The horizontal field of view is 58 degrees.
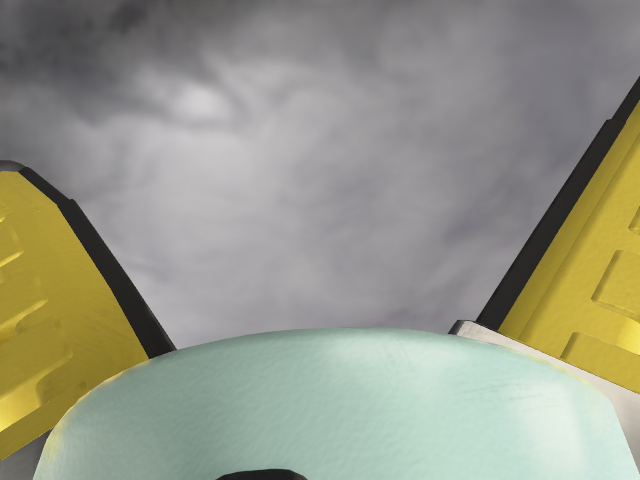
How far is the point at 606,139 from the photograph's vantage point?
86mm

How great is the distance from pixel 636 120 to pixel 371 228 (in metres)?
0.122

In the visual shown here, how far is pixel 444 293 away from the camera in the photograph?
232mm

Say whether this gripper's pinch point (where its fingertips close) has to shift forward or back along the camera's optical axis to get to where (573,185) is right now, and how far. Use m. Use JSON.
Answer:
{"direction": "back", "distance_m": 0.037}

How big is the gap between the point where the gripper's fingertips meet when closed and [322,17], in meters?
0.054

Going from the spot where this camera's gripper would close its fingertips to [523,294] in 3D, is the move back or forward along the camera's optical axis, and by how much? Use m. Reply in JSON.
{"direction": "back", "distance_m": 0.048}

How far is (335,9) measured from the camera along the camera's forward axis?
149mm

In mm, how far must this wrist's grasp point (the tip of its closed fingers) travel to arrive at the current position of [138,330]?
55

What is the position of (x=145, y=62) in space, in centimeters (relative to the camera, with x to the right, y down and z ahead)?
(-4.7, -4.8, 15.5)

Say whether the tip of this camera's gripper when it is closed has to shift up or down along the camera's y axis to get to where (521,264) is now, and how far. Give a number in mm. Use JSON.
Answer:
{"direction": "down", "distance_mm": 18}

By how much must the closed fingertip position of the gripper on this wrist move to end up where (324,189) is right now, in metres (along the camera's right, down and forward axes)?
(-0.001, -0.002, 0.073)

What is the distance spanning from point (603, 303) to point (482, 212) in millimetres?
142

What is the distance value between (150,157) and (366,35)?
0.074m

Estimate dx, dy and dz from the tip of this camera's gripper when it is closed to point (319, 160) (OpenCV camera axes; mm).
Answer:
(-3, -10, 64)

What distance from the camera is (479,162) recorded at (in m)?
0.187

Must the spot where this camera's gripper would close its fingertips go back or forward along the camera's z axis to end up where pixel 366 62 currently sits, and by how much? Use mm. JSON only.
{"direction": "forward", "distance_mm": 42}

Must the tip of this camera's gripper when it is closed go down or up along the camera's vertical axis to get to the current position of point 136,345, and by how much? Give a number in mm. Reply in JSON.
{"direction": "down", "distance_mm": 29}

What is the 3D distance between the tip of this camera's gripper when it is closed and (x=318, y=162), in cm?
6.6

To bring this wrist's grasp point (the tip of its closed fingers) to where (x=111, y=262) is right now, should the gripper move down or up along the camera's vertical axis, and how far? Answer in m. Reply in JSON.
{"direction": "down", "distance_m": 0.018}

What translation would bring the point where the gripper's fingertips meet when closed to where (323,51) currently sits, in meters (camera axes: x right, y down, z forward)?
(-0.001, -0.037, 0.039)
